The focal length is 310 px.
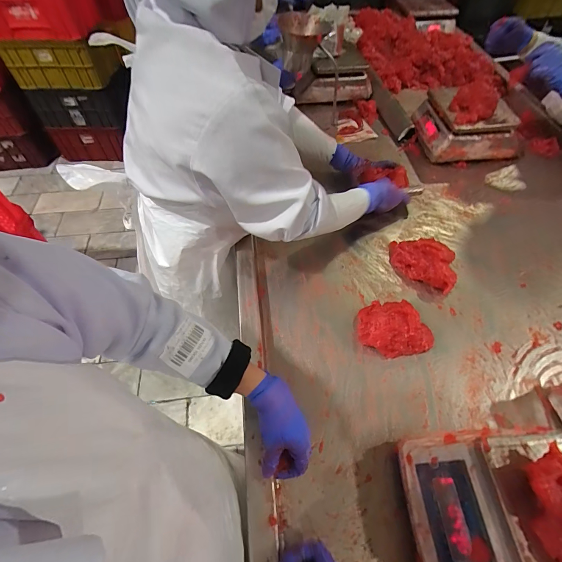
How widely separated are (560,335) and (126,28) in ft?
9.04

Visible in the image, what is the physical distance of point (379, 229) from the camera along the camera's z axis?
2.565ft

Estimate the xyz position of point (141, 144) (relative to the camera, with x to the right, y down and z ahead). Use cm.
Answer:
(-22.9, -22.3, 51.2)

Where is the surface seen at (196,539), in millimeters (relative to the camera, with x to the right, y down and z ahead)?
(-68, 210, 254)

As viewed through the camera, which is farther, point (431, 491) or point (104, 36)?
point (104, 36)

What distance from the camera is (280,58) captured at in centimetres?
84.8

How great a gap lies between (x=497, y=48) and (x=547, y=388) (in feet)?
3.30

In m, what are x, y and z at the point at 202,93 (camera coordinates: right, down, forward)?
(-0.101, -0.243, 0.405)

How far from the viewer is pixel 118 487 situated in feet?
0.56

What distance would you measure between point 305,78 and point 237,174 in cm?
75.0

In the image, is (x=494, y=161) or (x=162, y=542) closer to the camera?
(x=162, y=542)

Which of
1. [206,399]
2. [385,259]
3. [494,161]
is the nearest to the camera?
[385,259]

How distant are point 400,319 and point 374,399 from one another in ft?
0.49

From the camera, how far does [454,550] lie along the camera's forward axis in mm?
386

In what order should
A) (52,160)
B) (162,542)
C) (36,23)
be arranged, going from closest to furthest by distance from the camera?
(162,542), (36,23), (52,160)

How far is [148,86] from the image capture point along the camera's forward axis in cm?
47.9

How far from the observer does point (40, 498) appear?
13.9cm

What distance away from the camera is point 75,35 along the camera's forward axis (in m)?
1.79

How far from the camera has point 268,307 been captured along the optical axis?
2.079ft

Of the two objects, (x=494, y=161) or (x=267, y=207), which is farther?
(x=494, y=161)

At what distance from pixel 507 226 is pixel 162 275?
0.86 meters

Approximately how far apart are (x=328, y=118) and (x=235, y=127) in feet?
2.35

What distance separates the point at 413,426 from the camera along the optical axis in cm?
52.8
